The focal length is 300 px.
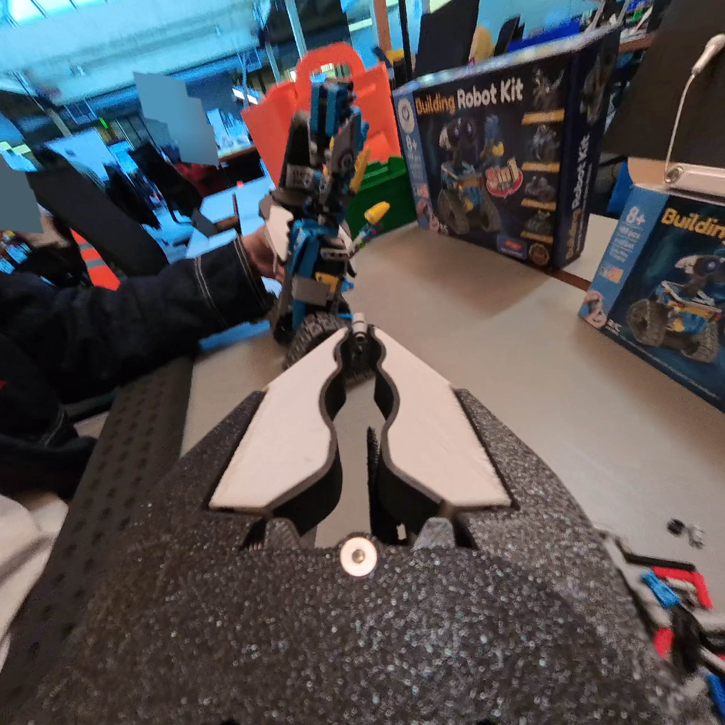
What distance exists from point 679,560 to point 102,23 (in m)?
7.435

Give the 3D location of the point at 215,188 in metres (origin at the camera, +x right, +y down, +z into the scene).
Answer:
(-1.391, -1.643, 2.868)

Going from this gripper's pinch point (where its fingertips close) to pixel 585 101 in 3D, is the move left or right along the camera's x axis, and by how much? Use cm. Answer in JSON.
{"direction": "right", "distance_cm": 21.3}

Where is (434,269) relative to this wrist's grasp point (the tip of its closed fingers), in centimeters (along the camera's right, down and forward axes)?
(11.8, -13.5, 34.2)

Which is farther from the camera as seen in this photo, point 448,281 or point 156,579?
point 448,281

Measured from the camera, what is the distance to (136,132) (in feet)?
16.210

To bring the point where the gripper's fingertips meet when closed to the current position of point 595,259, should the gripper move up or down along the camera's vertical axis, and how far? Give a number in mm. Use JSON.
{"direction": "up", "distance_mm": 123}

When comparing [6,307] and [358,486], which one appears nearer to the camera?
[358,486]

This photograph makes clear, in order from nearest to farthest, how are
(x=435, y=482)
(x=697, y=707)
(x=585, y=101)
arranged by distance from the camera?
1. (x=435, y=482)
2. (x=697, y=707)
3. (x=585, y=101)

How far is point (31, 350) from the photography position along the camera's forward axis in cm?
36.3

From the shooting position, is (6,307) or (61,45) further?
(61,45)

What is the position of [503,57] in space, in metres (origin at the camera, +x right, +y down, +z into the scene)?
(0.165, -0.358, 0.356)

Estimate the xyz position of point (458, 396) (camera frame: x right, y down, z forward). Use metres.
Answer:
(0.029, 0.010, 0.092)

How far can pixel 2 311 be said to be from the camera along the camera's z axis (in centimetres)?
34.5

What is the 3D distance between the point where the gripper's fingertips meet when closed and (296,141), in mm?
301

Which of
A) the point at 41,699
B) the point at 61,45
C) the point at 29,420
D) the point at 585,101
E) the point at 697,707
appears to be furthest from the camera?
the point at 61,45

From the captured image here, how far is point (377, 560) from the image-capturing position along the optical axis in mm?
51

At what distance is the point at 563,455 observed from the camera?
0.233 meters

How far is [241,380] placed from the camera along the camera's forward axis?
0.400m

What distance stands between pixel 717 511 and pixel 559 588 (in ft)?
0.775

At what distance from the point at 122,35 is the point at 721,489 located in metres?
7.382

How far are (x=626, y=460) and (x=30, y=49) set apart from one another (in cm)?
753.0

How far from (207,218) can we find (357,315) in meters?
1.280

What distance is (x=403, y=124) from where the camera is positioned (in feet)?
1.673

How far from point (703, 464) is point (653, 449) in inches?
1.01

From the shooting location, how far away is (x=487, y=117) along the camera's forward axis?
1.210 ft

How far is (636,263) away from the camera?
0.875 feet
